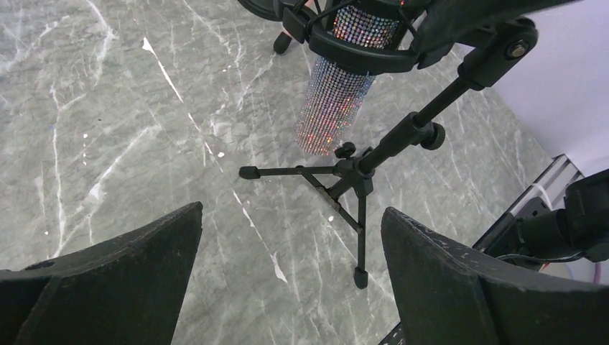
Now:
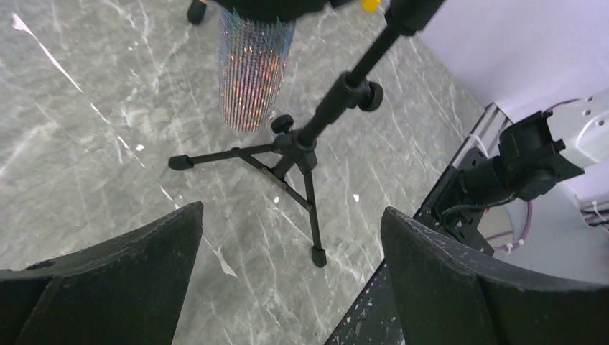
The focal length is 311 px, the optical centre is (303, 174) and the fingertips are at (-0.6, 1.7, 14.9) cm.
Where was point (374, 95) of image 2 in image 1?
[437, 136]
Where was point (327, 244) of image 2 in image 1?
[373, 268]
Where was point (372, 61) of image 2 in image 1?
[440, 106]
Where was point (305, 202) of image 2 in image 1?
[356, 224]
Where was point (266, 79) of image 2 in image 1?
[343, 114]
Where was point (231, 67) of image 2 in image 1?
[315, 102]
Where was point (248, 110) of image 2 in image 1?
[322, 137]
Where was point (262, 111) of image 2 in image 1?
[333, 140]
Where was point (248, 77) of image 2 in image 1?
[328, 111]
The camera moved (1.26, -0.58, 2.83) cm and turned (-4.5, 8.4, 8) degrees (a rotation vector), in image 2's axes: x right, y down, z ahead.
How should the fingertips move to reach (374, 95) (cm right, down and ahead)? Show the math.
Same point in image 1: (437, 136)
Lens distortion: small
Without the rotation = (437, 136) rotated by (4.5, -8.4, -8) degrees = (380, 99)
Parallax in x = 380 - 374 = 6 px, too small to triangulate
Depth: about 22.2 cm
Right of the camera = (x - centre x) * depth / focal length = (374 - 303) * 22.2 / 311 = 5.1 cm
Down from the camera = (y - centre y) * depth / focal length = (95 - 174) * 22.2 / 311 = -5.6 cm
From the fingertips = (right, down, depth) - fingertips = (5.1, -5.6, 22.2) - (-0.6, 1.7, 14.9) = (5.7, -7.3, 7.3) cm
Between the fingers? no
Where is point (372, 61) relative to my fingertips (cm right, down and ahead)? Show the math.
Same point in image 1: (440, 106)
Lens distortion: small
Without the rotation = (440, 106) rotated by (4.5, -8.4, -8) degrees = (379, 69)
Parallax in y = 69 - 61 = 8 px, too small to triangulate
Depth: about 19.1 cm
Right of the camera = (x - centre x) * depth / focal length = (372 - 303) * 19.1 / 311 = 4.2 cm
Down from the camera = (y - centre y) * depth / focal length = (61 - 174) * 19.1 / 311 = -6.9 cm
From the fingertips = (right, down, depth) - fingertips = (4.2, -6.9, 19.1) - (-0.6, 1.7, 14.9) = (4.8, -8.6, 4.2) cm
Between the fingers? no
